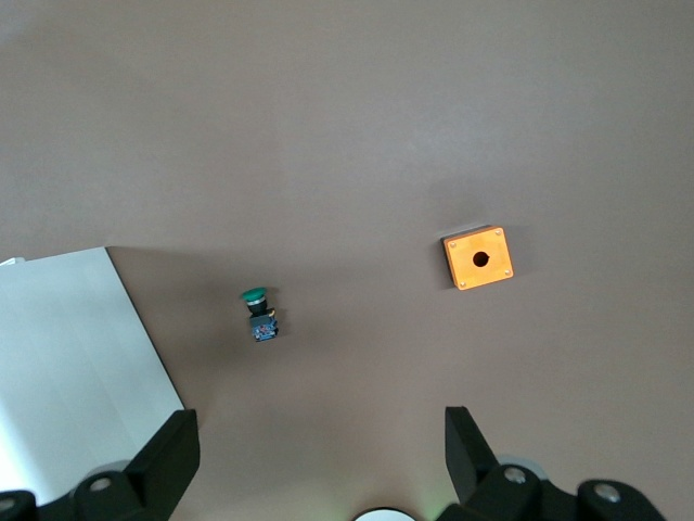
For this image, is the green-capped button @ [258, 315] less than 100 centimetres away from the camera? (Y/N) Y
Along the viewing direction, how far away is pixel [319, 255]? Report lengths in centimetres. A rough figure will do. approximately 65 centimetres
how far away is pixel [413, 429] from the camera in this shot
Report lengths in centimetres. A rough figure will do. approximately 69 centimetres
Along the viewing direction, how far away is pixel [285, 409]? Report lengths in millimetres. approximately 699 millimetres
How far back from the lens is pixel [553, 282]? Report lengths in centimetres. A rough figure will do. approximately 64 centimetres
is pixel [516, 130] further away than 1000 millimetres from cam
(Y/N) N
